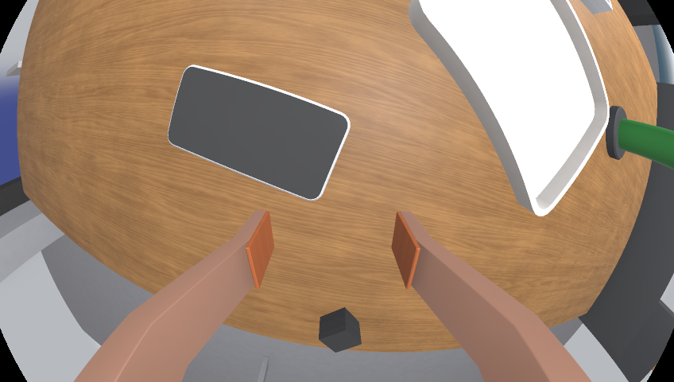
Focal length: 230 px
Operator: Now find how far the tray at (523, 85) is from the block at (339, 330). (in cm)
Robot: 30.9cm
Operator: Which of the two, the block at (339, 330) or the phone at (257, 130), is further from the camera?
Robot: The block
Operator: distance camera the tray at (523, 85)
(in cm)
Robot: 15.2cm
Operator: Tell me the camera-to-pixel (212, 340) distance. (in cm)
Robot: 125.1cm
